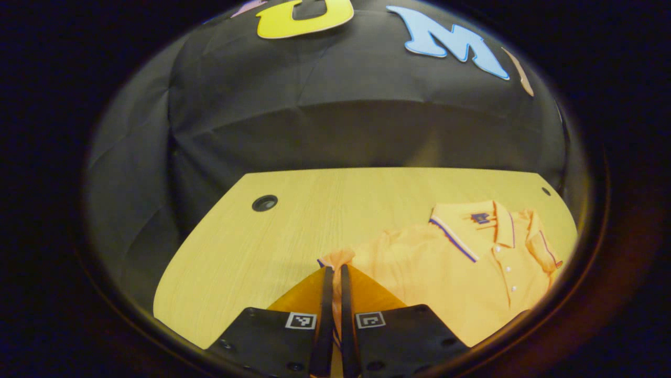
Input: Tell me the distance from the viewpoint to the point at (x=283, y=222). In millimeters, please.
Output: 262mm
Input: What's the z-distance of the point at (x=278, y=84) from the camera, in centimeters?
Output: 33.5cm
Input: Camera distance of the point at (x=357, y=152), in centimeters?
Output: 41.4cm
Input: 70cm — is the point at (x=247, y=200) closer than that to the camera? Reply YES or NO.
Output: YES
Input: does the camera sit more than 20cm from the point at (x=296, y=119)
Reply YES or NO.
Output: YES
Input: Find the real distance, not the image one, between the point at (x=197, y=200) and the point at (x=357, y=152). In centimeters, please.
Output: 74.0cm
